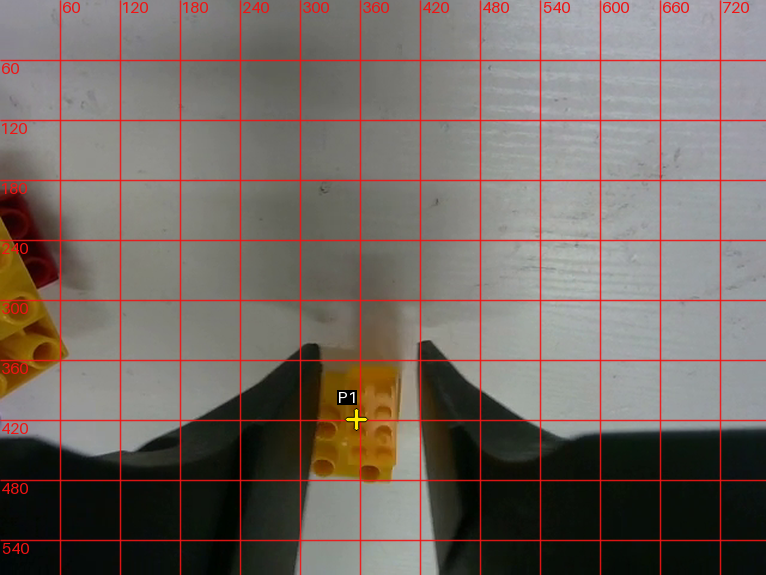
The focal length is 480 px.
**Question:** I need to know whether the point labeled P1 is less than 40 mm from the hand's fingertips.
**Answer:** yes

